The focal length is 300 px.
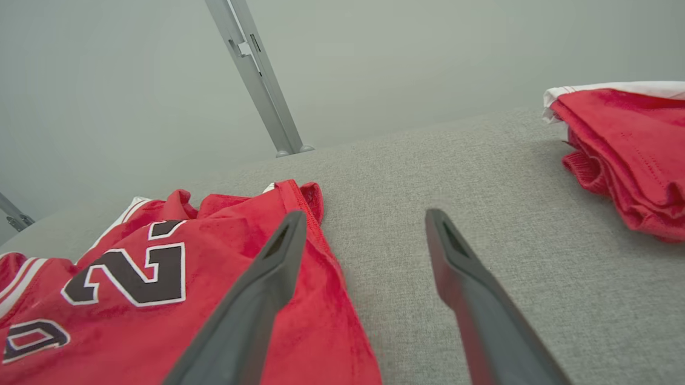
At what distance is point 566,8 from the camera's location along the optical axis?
520 millimetres

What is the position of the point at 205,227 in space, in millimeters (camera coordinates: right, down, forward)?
(-107, 28, 240)

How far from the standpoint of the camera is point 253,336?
0.067 metres

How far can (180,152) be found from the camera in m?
0.811

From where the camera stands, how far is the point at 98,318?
211 mm

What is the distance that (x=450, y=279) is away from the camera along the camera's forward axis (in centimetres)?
8.4

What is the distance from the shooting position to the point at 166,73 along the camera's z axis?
68.5 centimetres

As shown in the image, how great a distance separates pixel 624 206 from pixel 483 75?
0.514 meters

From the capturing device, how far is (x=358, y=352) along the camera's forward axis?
0.166 m

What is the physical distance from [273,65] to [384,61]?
238mm

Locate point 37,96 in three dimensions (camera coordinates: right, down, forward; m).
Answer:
(-0.772, -0.243, 0.753)

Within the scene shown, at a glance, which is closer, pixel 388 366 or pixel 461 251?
pixel 461 251

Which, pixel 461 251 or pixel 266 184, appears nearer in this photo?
pixel 461 251

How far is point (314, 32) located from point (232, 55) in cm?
18.5

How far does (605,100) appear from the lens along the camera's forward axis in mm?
223

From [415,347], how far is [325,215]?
14.4cm

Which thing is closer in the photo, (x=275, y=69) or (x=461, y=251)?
(x=461, y=251)

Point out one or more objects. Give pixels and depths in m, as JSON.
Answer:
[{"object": "garment", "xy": [149, 292], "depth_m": 0.216}]
